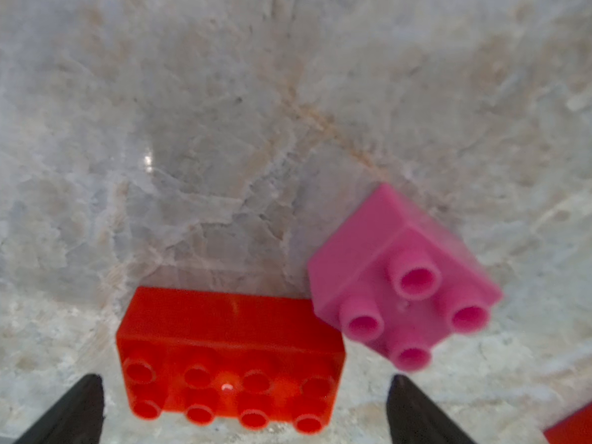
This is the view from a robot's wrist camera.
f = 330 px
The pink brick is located 5.1 centimetres from the end effector's fingertips.
